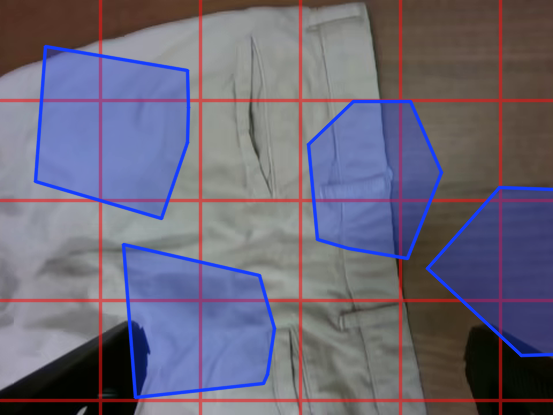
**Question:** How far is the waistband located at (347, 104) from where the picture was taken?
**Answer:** About 30.6 cm.

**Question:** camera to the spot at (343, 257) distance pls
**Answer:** About 30.9 cm.

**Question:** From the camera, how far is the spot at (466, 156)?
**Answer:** About 27.6 cm.

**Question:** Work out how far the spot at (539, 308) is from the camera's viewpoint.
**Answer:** About 26.0 cm.

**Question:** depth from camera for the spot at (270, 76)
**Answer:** About 32.9 cm.

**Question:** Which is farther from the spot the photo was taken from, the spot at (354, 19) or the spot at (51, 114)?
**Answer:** The spot at (51, 114).

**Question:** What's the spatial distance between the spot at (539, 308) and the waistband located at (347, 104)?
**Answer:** About 21.5 cm.

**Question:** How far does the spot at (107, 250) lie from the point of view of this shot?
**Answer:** About 38.8 cm.

